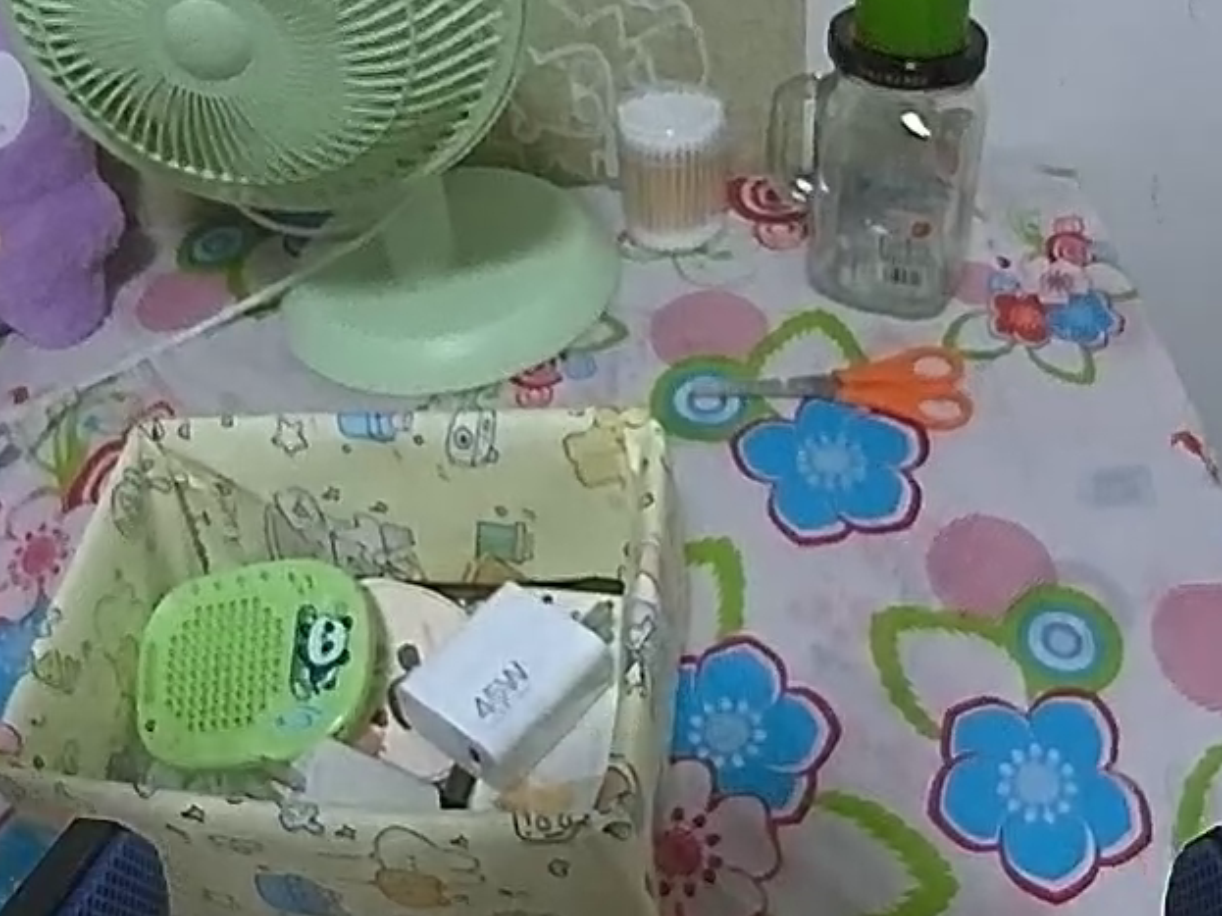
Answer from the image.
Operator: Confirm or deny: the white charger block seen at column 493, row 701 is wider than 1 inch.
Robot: Yes
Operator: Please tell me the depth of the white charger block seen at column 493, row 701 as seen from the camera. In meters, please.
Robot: Roughly 0.383 meters
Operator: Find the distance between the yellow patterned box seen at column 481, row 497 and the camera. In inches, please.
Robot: Roughly 16.9 inches
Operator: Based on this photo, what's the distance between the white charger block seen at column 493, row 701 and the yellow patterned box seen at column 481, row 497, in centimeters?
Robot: Roughly 8.0 centimeters
